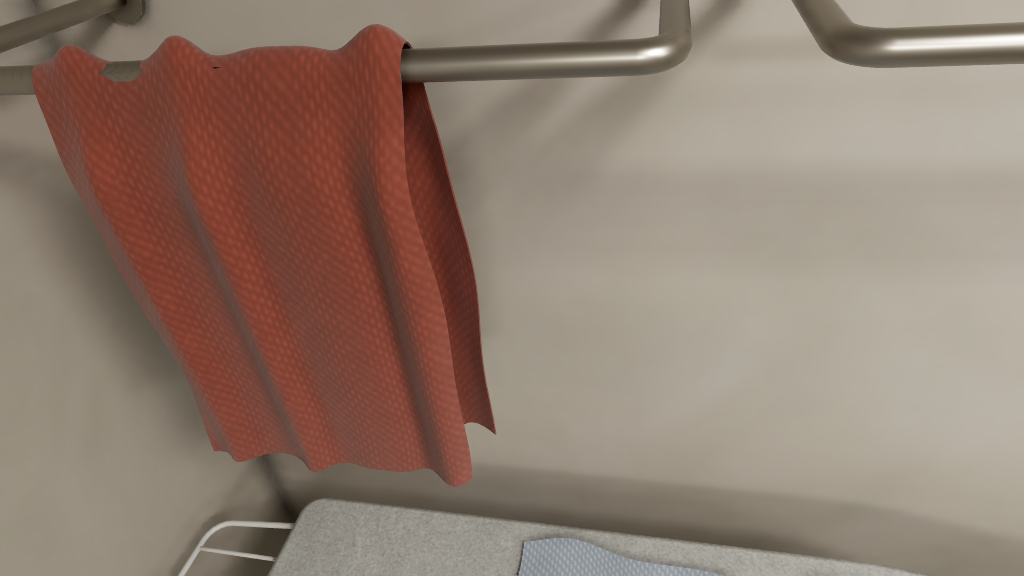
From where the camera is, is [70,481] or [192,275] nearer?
[192,275]

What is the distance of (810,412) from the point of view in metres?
0.79

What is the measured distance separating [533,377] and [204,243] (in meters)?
0.51

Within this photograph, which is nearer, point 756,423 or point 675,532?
point 756,423

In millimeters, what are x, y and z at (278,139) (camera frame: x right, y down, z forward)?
(-139, -88, 379)

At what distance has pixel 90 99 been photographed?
395 millimetres

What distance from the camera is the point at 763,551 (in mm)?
759

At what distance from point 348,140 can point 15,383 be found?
1.790 ft

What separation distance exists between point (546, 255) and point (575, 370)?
0.18 metres

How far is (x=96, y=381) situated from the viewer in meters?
0.76

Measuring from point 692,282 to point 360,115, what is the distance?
1.521 feet

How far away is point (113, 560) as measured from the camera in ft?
2.61

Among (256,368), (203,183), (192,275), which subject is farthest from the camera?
(256,368)

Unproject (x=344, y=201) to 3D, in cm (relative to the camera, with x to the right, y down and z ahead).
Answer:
(-10.3, -5.3, 39.2)

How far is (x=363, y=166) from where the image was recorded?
372mm

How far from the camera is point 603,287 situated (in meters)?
0.74

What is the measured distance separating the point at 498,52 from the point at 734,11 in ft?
1.00

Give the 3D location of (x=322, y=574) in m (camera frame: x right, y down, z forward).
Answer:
(-0.234, 0.354, 0.788)

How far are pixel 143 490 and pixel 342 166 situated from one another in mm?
688

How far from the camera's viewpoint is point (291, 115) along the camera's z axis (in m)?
0.37

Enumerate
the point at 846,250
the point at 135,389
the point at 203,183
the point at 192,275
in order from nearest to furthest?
1. the point at 203,183
2. the point at 192,275
3. the point at 846,250
4. the point at 135,389

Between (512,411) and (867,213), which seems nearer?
(867,213)

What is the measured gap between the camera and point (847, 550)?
940 mm
